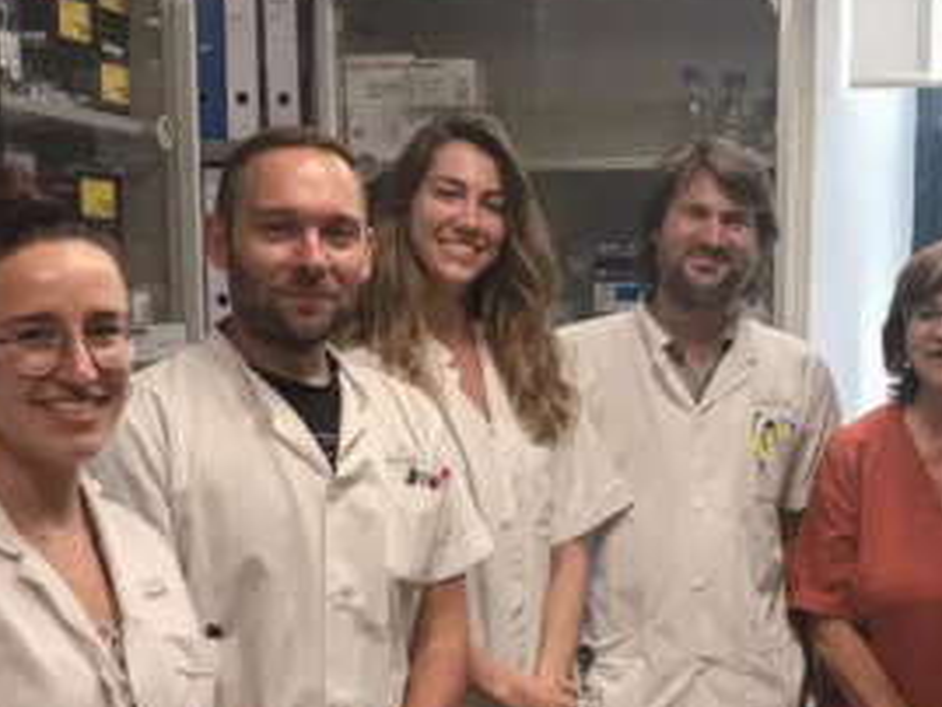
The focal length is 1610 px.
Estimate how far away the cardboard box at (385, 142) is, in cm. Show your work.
Edge pixels: (345, 114), (435, 114)
Physical size ≈ 17.4 cm
Apparent size = 435 − 345 = 90 px
Distance = focal length × physical size ÷ apparent size = 1610 × 17.4 ÷ 90 = 311.3 cm
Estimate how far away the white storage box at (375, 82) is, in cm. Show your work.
Edge pixels: (343, 65), (412, 65)
Physical size ≈ 13.3 cm
Apparent size = 412 − 343 = 69 px
Distance = focal length × physical size ÷ apparent size = 1610 × 13.3 ÷ 69 = 310.3 cm
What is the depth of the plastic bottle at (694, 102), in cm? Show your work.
Edge pixels: (692, 65), (702, 136)
Physical size ≈ 14.2 cm
Apparent size = √((702 − 692)² + (136 − 65)²) = 72 px
Distance = focal length × physical size ÷ apparent size = 1610 × 14.2 ÷ 72 = 317.5 cm
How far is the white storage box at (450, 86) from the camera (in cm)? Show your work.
Edge pixels: (406, 83), (485, 83)
Physical size ≈ 15.2 cm
Apparent size = 485 − 406 = 79 px
Distance = focal length × physical size ÷ apparent size = 1610 × 15.2 ÷ 79 = 309.8 cm
